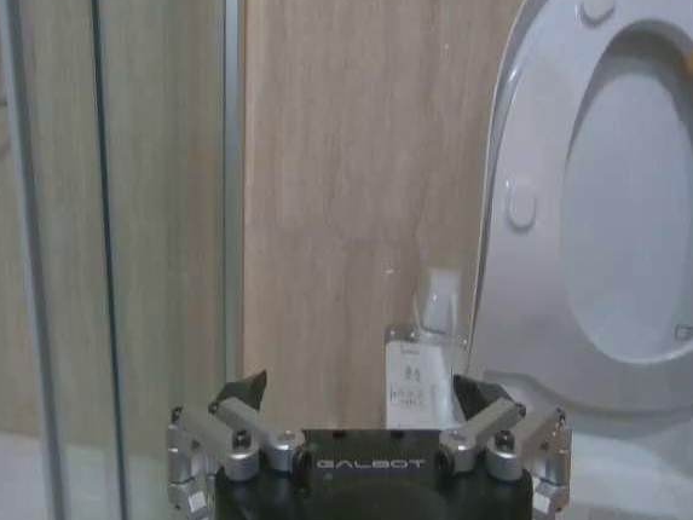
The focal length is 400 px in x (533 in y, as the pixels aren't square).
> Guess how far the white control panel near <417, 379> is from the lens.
18.7 in
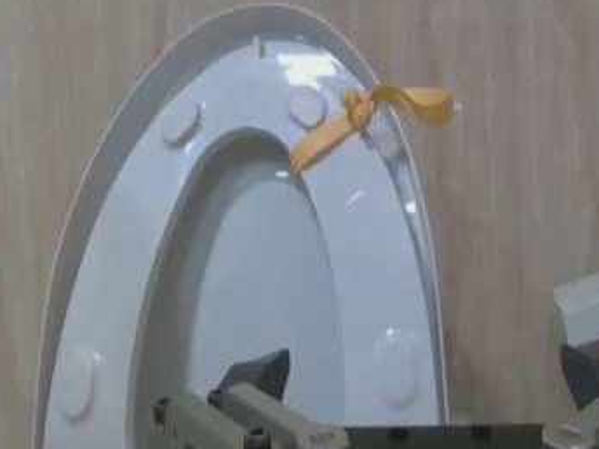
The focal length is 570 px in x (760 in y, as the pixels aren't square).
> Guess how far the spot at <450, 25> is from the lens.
30.4 in
